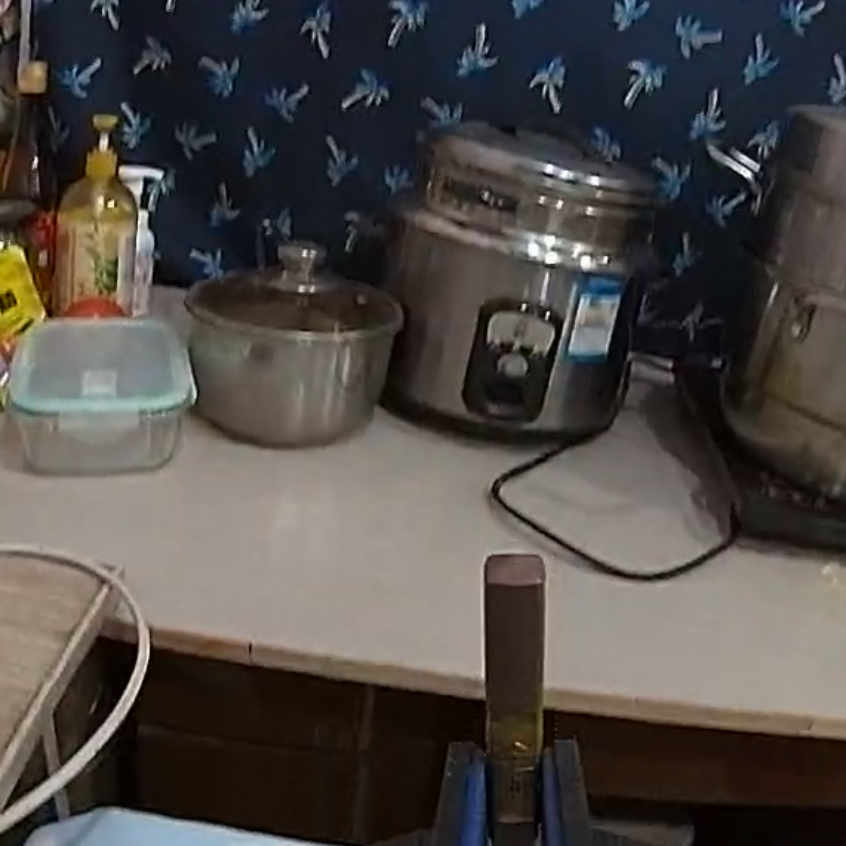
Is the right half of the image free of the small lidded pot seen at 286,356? yes
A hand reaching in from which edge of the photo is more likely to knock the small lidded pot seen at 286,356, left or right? left
